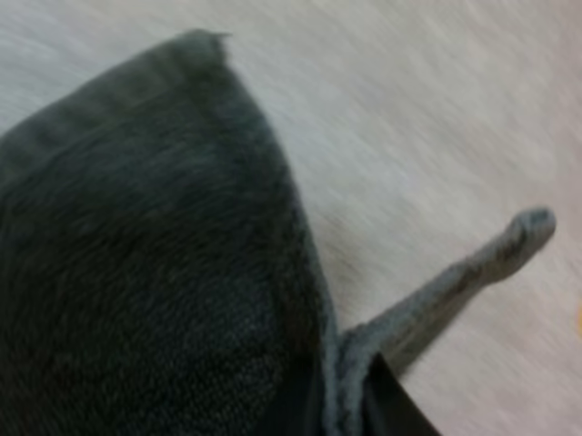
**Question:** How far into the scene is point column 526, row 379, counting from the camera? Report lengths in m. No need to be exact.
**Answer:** 0.34 m

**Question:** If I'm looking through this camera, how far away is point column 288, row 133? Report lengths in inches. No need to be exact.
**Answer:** 11 in

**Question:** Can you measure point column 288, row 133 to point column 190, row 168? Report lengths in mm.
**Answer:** 129 mm

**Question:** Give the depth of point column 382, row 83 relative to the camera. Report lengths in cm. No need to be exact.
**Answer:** 31 cm

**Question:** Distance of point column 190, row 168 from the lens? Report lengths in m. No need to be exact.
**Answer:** 0.15 m

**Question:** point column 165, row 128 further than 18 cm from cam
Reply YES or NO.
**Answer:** NO

